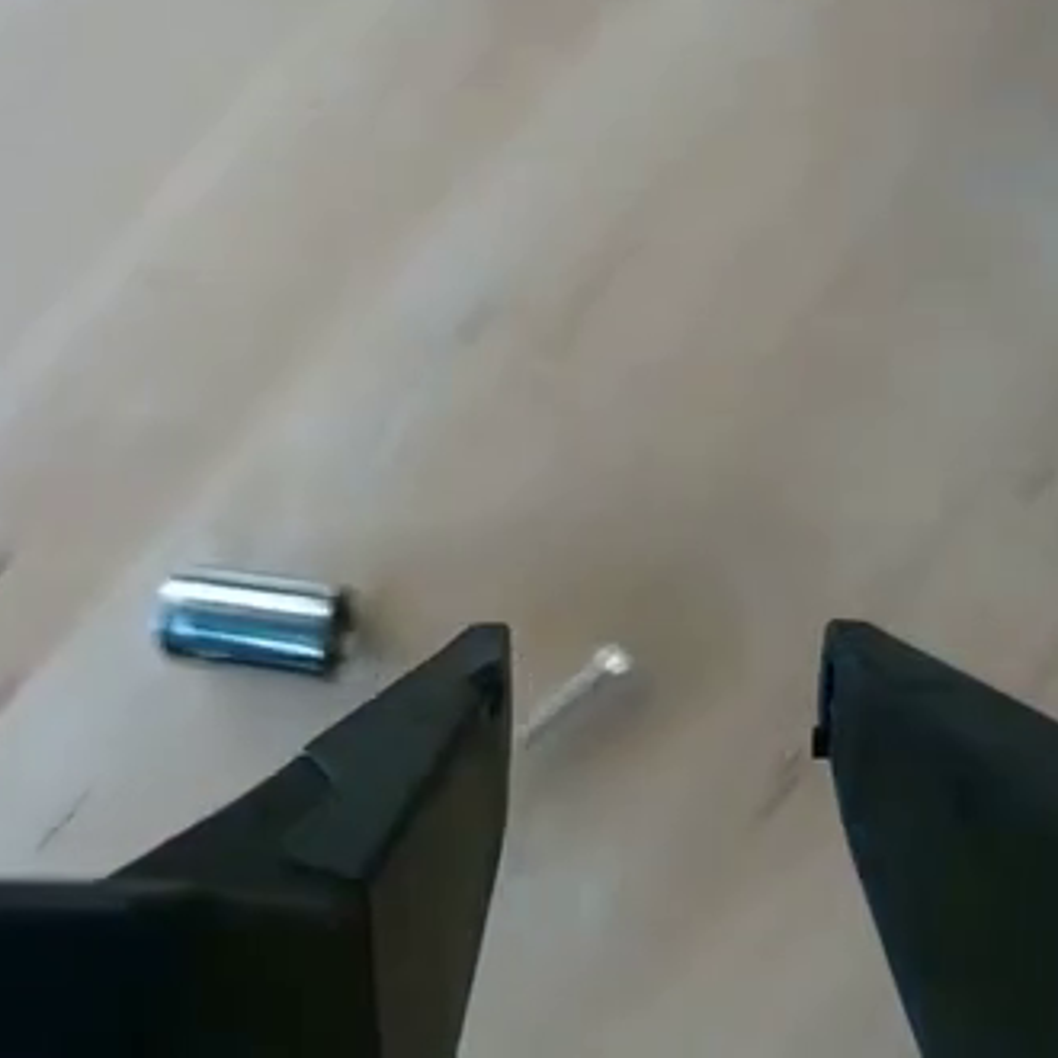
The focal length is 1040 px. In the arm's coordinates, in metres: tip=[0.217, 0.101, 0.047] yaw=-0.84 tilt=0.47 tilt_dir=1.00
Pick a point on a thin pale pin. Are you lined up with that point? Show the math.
Thin pale pin: at (578, 690)
Going straight down, the gripper lands at: (700, 646)
Offset right in the image ≈ -0.019 m
Offset up in the image ≈ -0.007 m
Image right, in the arm's axes = (cos(yaw), sin(yaw)) = (cos(-0.84), sin(-0.84)) = (0.667, -0.745)
Image up, in the arm's axes = (-sin(yaw), cos(yaw)) = (0.745, 0.667)
Move = offset right × image right + offset up × image up = -0.019 × (0.667, -0.745) + (-0.007) × (0.745, 0.667) = (-0.018, 0.009) m
Goal = tip + move = (0.217, 0.101) + (-0.018, 0.009) = (0.199, 0.110) m
Length of the move = √((-0.018)² + 0.009²) = 0.02012 m
Lined up (within 0.02 m)? 0.02012 ≥ 0.02, so no
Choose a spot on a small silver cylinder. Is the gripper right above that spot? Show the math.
Small silver cylinder: at (251, 623)
Going straight down, the gripper lands at: (700, 646)
Offset right in the image ≈ -0.072 m
Offset up in the image ≈ 0.005 m
Image right, in the arm's axes = (cos(yaw), sin(yaw)) = (cos(-0.84), sin(-0.84)) = (0.667, -0.745)
Image up, in the arm's axes = (-sin(yaw), cos(yaw)) = (0.745, 0.667)
Move = offset right × image right + offset up × image up = -0.072 × (0.667, -0.745) + 0.005 × (0.745, 0.667) = (-0.044, 0.057) m
Goal = tip + move = (0.217, 0.101) + (-0.044, 0.057) = (0.173, 0.158) m
Length of the move = √((-0.044)² + 0.057²) = 0.072 m
Lined up (within 0.02 m)? 0.072 ≥ 0.02, so no
